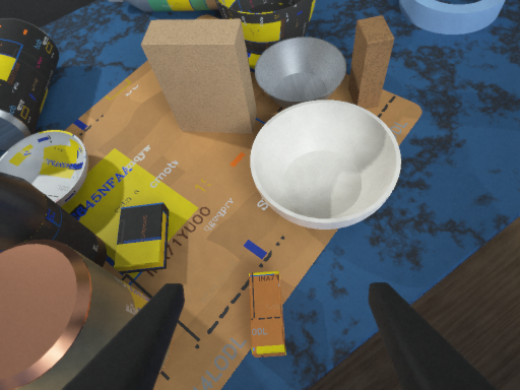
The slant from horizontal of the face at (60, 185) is 0°.
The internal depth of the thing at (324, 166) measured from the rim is 3.9 centimeters.
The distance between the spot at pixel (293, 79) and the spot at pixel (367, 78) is 8.3 centimeters.
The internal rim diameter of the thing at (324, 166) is 10.5 centimeters.
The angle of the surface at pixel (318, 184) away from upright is 90°.
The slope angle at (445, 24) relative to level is 90°.
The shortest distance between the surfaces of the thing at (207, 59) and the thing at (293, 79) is 0.6 centimeters.
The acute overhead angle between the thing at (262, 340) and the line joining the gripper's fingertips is 87°.
